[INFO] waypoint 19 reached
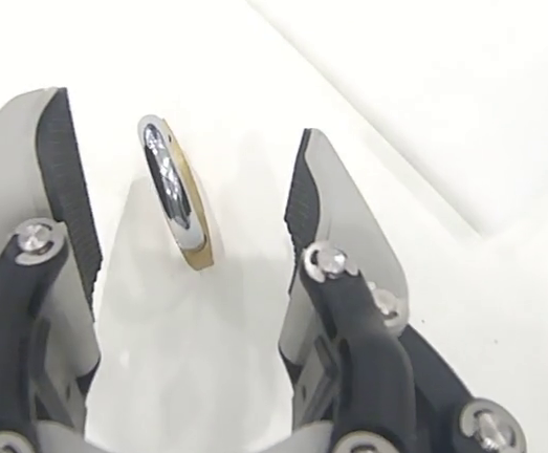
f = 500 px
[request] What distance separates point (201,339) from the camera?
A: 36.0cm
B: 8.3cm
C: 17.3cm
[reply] C
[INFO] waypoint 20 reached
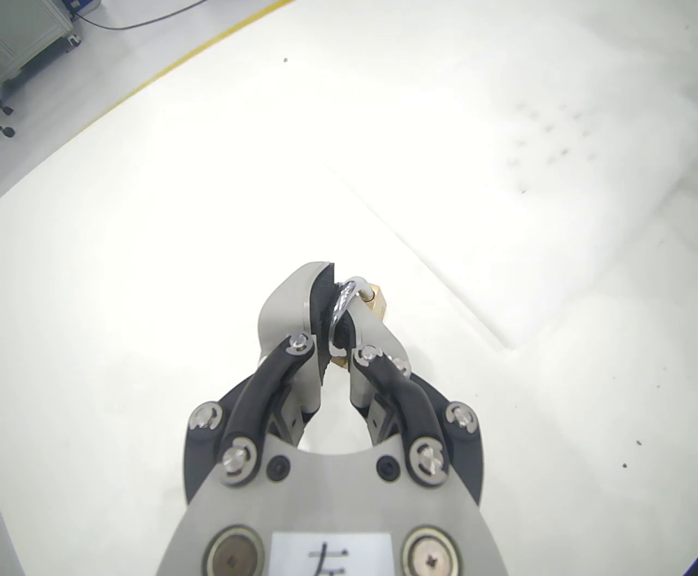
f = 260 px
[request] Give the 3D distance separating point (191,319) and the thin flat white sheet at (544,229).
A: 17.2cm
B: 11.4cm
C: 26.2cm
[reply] C
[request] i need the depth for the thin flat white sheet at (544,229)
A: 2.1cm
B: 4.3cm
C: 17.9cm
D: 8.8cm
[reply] C
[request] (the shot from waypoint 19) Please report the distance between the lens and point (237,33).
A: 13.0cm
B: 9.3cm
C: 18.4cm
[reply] C
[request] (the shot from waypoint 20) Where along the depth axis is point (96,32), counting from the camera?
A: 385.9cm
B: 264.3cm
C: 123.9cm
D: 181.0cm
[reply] D
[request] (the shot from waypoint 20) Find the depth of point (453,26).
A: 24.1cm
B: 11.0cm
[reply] A
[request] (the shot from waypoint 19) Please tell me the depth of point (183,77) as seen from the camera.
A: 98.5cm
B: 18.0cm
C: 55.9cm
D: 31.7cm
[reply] B
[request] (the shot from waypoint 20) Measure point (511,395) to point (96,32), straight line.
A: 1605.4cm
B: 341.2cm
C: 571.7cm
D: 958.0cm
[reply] B
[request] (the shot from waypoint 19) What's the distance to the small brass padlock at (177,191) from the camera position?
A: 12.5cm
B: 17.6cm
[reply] A
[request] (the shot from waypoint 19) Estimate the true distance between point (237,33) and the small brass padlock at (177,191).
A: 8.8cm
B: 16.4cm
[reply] A
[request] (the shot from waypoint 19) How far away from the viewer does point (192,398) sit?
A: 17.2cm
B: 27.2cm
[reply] A
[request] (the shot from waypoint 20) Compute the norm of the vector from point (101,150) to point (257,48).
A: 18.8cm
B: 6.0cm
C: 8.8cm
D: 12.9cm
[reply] A
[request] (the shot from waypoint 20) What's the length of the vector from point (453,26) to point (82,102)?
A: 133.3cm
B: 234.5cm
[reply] B
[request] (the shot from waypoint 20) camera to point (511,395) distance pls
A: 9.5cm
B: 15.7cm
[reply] B
